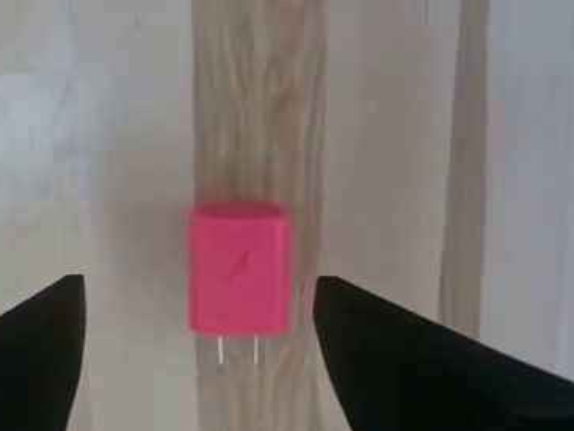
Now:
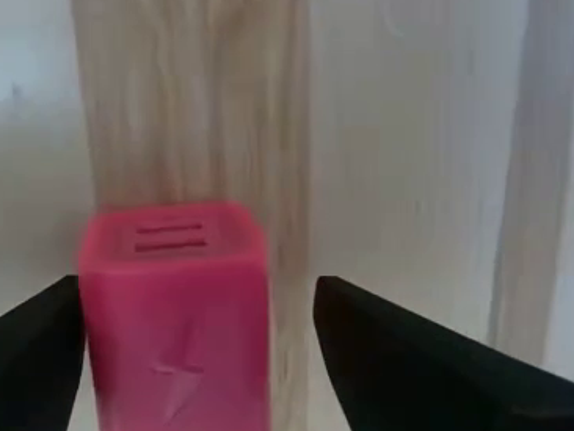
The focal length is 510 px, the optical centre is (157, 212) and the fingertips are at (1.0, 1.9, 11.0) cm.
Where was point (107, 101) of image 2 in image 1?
[207, 137]
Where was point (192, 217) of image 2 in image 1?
[250, 209]
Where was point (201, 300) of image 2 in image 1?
[253, 241]
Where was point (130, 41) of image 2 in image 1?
[223, 106]
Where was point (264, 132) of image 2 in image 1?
[296, 162]
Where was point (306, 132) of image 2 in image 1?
[321, 164]
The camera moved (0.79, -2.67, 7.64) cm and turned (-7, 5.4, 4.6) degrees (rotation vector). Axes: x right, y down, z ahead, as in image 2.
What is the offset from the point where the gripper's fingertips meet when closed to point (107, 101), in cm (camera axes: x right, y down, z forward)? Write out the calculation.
Same point in image 1: (207, 137)
Lens distortion: small
With the camera's turn undone = (207, 137) rotated by (7, -5.4, -4.6) degrees = (151, 70)
Disparity in x = 151 − 107 = 44 px
Pixels from centre = 151 − 157 = -6 px
Depth = (focal length × move right − pixels from centre × move ahead) ÷ disparity = (510 × 0.79 − (-6) × 7.64) ÷ 44 = (402.9 − (-45.84)) ÷ 44 = 448.74 ÷ 44 = 10.2 cm
Right of the camera = (x − centre x) × depth ÷ focal length = (107 − 157) × 10.2 ÷ 510 = -1.0 cm
Down from the camera = (y − centre y) × depth ÷ focal length = (101 − 212) × 10.2 ÷ 510 = -2.2 cm
From the fingertips = (right, down, depth) − fingertips = (-1.0, -2.2, 10.2) − (1.0, 1.9, 11.0) = (-2.0, -4.1, -0.8) cm
Between the fingers? no
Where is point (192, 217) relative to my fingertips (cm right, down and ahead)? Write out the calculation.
Same point in image 1: (250, 209)
Lens distortion: small
With the camera's turn undone = (250, 209) rotated by (7, -5.4, -4.6) degrees = (199, 141)
Disparity in y = 141 − 217 = -76 px
Pixels from centre = 141 − 212 = -71 px
Depth = (focal length × move down − pixels from centre × move ahead) ÷ disparity = (510 × (-2.67) − (-71) × 7.64) ÷ (-76) = (-1361.7 − (-542.44)) ÷ (-76) = -819.26 ÷ (-76) = 10.8 cm
Right of the camera = (x − centre x) × depth ÷ focal length = (192 − 157) × 10.8 ÷ 510 = 0.7 cm
Down from the camera = (y − centre y) × depth ÷ focal length = (217 − 212) × 10.8 ÷ 510 = 0.1 cm
From the fingertips = (right, down, depth) − fingertips = (0.7, 0.1, 10.8) − (1.0, 1.9, 11.0) = (-0.3, -1.8, -0.2) cm
Between the fingers? maybe
